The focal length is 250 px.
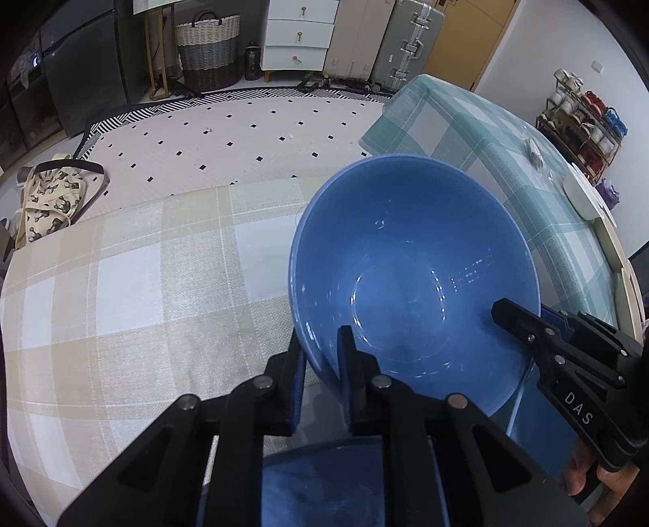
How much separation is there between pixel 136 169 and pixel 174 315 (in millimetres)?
843

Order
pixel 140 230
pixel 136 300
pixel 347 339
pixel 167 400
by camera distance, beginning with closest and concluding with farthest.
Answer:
pixel 347 339, pixel 167 400, pixel 136 300, pixel 140 230

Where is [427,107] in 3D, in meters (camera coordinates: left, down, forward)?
(-0.180, -0.275, 0.331)

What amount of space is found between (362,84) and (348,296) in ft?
5.059

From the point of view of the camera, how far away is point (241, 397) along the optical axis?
0.068 meters

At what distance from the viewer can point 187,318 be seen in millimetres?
171

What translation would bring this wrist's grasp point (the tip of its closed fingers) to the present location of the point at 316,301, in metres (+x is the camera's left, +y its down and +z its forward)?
(0.003, -0.015, 0.014)

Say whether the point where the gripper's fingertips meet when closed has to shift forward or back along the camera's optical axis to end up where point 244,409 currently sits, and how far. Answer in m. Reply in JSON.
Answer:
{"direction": "back", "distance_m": 0.068}

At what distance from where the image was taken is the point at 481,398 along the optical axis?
0.369 feet

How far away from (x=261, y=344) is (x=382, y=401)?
4.81 inches

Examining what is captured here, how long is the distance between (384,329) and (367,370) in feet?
0.328

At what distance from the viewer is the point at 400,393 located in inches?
2.80

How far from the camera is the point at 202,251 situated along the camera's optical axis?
0.198 metres

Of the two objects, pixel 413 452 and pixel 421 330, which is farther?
pixel 421 330

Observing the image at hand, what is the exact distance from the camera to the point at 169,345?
0.158 meters

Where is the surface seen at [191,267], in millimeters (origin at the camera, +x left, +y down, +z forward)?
(110, -1, 190)

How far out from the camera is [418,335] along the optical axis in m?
0.179

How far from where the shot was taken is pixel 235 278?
194mm

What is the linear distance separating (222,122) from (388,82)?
3.501 ft

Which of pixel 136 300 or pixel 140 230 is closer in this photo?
pixel 136 300

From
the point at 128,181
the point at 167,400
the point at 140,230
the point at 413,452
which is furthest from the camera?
the point at 128,181

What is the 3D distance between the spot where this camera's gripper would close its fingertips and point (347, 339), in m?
0.027

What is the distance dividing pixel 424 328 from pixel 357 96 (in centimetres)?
144.4

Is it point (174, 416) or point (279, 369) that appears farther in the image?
point (279, 369)

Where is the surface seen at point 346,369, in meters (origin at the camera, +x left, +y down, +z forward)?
(-0.009, 0.037, 0.086)

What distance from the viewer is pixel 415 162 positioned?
0.156 metres

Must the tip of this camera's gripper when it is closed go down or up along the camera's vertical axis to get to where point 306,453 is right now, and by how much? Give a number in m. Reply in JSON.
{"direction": "down", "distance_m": 0.040}
